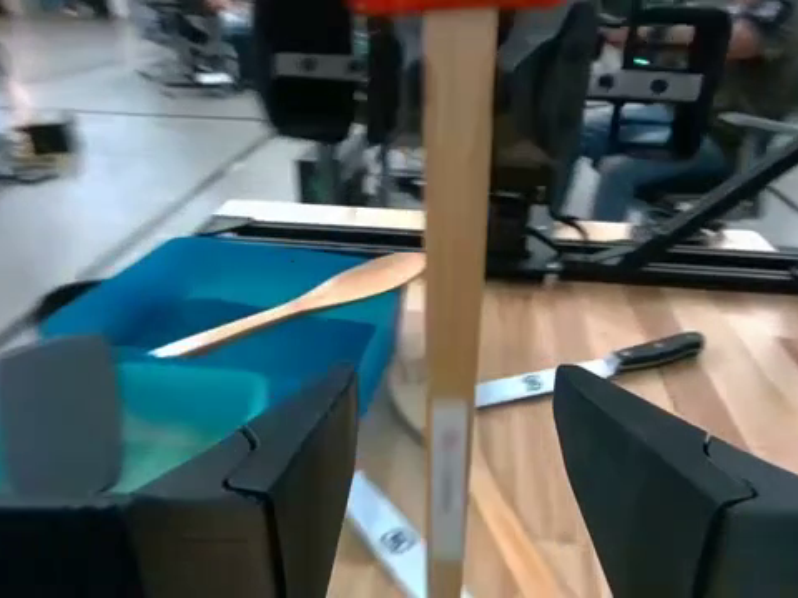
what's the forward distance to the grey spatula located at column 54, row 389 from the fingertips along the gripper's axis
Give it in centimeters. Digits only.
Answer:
20.6
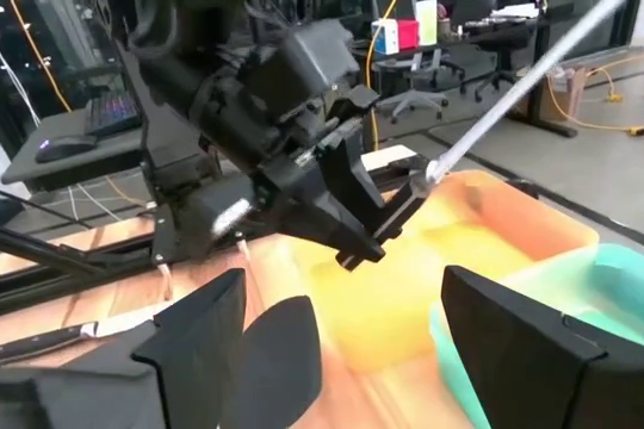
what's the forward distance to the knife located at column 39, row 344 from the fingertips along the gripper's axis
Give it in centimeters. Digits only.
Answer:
24.1
